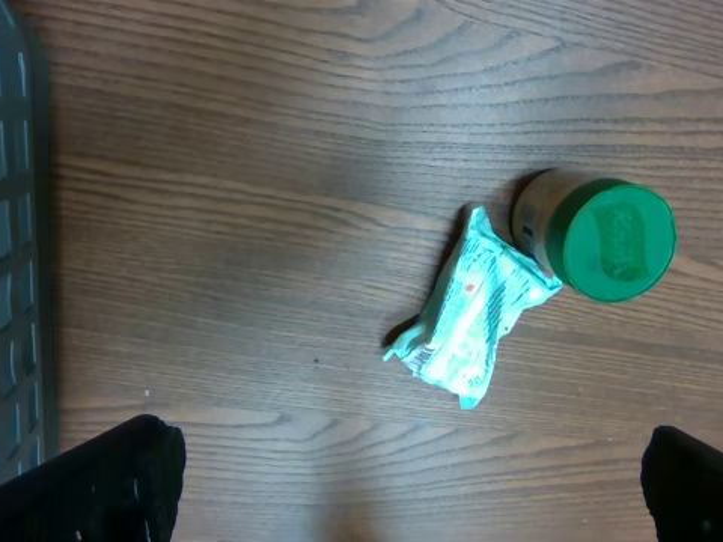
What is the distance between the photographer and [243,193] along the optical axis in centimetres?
31.7

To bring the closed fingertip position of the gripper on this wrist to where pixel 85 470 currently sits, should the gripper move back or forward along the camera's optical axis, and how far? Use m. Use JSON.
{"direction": "back", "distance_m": 0.019}

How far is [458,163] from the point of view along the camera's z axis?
0.315 meters

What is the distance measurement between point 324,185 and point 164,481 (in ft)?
0.780

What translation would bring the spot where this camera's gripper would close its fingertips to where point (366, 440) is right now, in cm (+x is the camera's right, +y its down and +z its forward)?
(-0.4, 9.5, 27.9)

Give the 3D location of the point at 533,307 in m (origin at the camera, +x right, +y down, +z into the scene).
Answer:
(0.126, 0.027, 0.346)

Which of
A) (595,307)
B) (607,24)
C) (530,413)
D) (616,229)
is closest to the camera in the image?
(616,229)

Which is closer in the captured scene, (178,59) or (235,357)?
(178,59)

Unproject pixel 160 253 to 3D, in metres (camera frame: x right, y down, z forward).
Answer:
(-0.128, -0.011, 0.327)

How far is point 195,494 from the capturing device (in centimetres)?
38.1

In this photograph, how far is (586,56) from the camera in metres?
0.297

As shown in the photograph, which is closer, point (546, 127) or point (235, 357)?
point (546, 127)

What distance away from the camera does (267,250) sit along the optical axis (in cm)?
32.8

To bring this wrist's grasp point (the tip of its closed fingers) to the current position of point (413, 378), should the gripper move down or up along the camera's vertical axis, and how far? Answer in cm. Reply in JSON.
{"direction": "down", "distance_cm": 4.5}

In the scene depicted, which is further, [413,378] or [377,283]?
[413,378]

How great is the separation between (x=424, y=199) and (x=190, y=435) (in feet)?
0.782

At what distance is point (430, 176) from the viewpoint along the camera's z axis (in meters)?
0.317

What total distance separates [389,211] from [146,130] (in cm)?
15.4

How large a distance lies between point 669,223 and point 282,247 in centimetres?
23.0

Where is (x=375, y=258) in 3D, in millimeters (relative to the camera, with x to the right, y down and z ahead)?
(10, -9, 331)

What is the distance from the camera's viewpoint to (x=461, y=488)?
390 millimetres

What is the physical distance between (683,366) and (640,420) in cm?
5.6

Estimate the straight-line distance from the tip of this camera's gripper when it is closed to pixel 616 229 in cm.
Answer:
20.2

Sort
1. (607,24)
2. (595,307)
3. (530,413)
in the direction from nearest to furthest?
(607,24)
(595,307)
(530,413)

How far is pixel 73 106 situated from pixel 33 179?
2.18 inches

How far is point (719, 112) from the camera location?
309mm

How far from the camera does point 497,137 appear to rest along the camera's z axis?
0.310m
